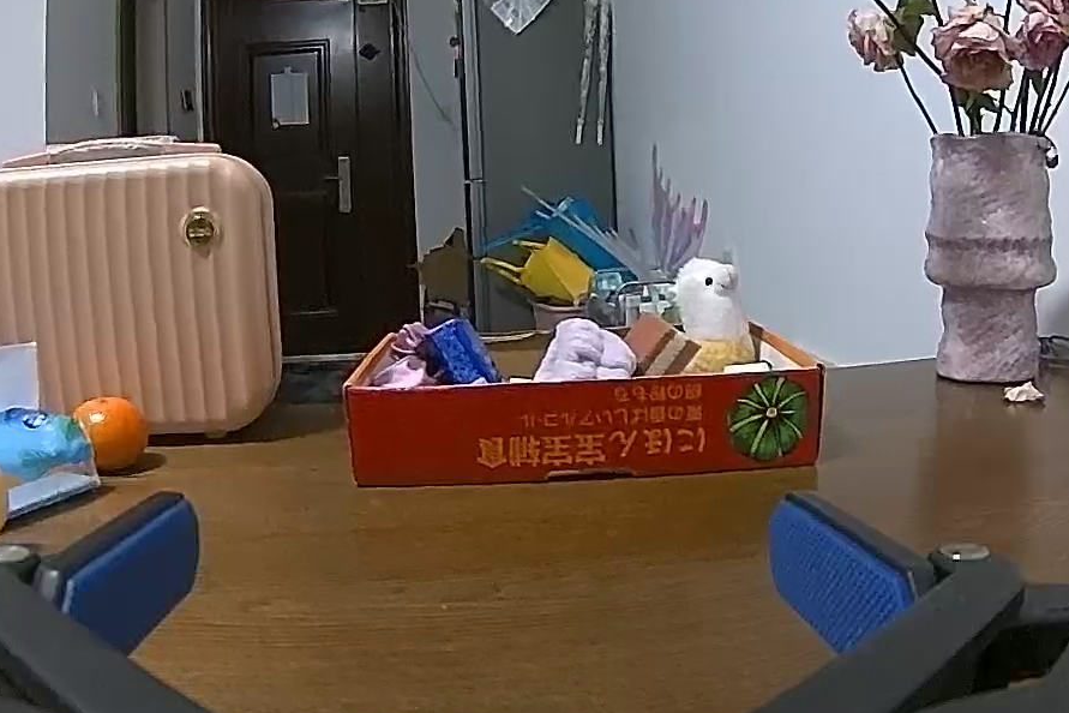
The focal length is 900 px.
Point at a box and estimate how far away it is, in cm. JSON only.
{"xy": [488, 433], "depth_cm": 59.5}
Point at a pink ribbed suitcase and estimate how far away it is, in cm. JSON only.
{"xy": [128, 255], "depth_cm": 69.2}
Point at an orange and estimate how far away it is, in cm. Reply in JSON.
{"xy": [115, 423], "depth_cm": 63.5}
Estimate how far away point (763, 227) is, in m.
1.943
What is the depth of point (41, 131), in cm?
270.3
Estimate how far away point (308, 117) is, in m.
4.994
